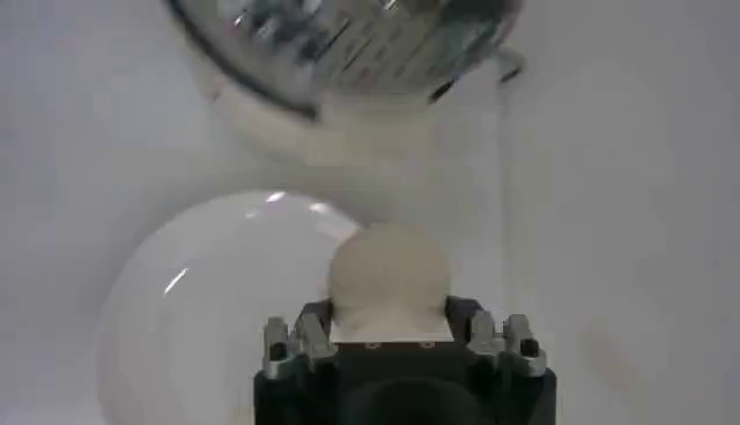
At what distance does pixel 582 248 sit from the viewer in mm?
418

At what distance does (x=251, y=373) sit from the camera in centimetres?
39.9

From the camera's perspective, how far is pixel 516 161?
0.525 metres

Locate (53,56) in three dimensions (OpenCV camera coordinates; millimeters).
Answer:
(-322, -164, 377)

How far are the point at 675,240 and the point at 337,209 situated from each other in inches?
13.12

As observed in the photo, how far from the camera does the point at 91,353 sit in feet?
1.177

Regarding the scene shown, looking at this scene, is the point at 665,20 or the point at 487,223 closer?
the point at 665,20

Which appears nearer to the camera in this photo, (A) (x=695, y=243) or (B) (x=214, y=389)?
(A) (x=695, y=243)

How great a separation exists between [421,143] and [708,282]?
32.4cm

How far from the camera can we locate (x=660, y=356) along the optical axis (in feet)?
1.091

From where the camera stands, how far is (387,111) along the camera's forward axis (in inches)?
10.66

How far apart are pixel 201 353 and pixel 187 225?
0.132 metres

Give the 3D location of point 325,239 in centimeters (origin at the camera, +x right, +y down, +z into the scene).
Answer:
(-5.4, 2.5, 43.1)

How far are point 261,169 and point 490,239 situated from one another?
314 mm

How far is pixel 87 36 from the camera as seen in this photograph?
0.388m

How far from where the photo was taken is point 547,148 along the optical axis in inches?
18.64

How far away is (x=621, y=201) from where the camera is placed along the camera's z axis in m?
0.377

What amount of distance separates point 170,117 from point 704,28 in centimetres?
50.9

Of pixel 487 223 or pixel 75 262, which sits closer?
pixel 75 262

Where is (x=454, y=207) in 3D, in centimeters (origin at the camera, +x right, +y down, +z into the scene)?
(11.0, -1.4, 50.6)

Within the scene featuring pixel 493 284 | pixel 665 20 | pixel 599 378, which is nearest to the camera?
pixel 665 20

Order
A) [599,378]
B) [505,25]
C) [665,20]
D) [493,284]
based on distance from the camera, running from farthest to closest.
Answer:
[493,284], [599,378], [665,20], [505,25]

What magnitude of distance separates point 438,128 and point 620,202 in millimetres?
234
